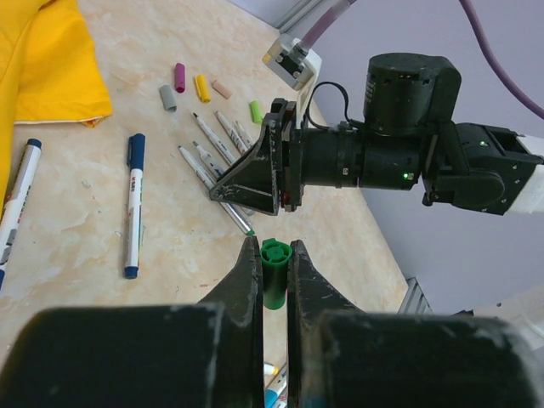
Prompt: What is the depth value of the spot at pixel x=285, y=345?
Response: 4.8 cm

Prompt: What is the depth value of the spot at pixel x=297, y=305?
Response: 7.6 cm

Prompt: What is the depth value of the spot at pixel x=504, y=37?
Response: 65.1 cm

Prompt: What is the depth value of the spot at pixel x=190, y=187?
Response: 35.7 cm

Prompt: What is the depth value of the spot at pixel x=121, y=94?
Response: 33.5 cm

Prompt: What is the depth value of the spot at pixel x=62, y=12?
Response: 29.0 cm

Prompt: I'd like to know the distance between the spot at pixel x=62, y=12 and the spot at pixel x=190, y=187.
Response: 19.2 cm

